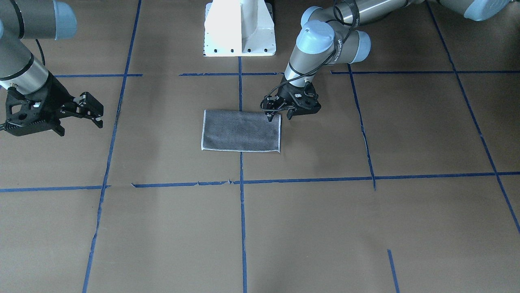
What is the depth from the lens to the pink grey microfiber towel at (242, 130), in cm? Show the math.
Physical span ~ 24.9 cm
Opposite edges: (202, 129), (281, 132)
Apparent span = sqrt((281 - 202)**2 + (132 - 129)**2) = 79 px
Focal length ~ 280 px
Distance from the camera = focal length * physical span / apparent span = 280 * 24.9 / 79 = 88.3 cm
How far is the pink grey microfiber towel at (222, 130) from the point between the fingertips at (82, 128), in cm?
37.9
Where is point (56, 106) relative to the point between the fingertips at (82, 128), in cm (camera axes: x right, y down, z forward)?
2.0, -3.6, -11.3
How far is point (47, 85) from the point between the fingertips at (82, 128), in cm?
16.3
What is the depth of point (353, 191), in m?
0.84
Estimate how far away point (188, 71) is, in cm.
98.9
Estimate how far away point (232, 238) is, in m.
0.77
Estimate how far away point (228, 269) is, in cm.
73.8
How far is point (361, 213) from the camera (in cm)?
81.1
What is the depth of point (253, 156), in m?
0.87
